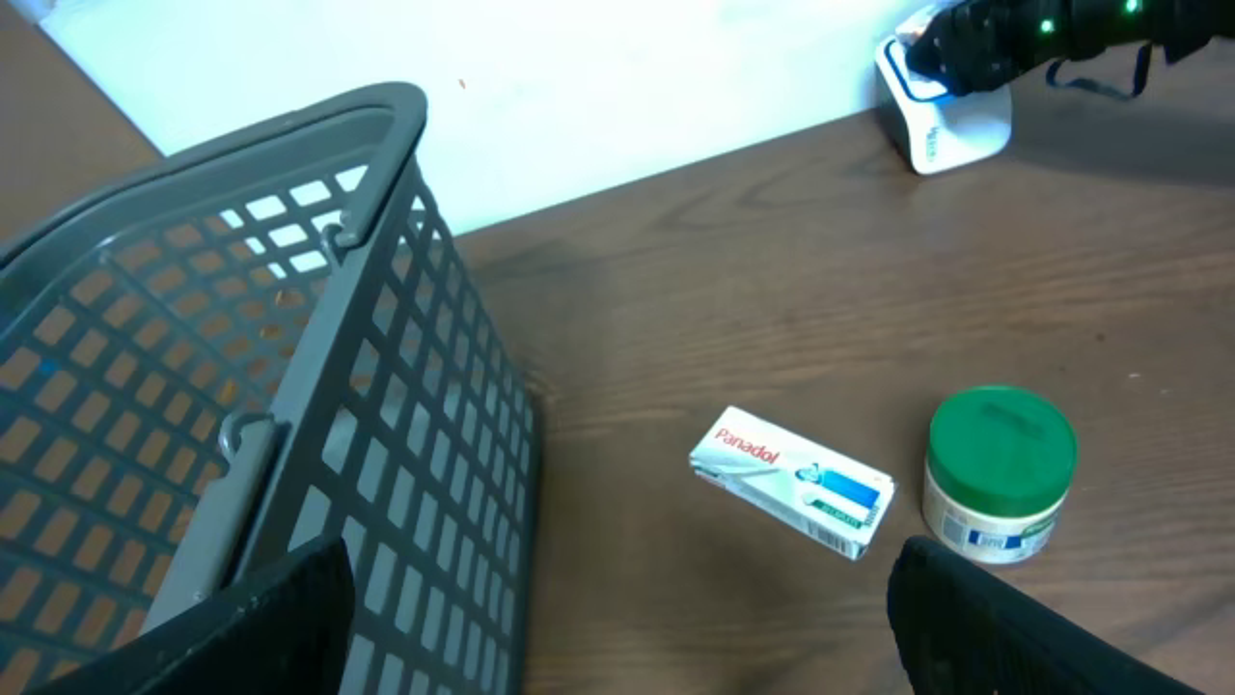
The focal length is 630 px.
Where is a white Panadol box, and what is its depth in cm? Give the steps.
Pixel: (824, 493)
Edge pixels: (708, 433), (879, 522)
Apparent size = sqrt((879 - 708)^2 + (522 - 433)^2) = 193 px
True size ≈ 12.1 cm
Distance = focal length * true size / apparent size = 630 * 12.1 / 193 = 39.5 cm
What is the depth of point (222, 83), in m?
0.625
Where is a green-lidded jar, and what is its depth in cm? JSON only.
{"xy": [1000, 452], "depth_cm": 30.7}
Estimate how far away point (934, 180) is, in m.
0.571
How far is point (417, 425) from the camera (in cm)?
30.4
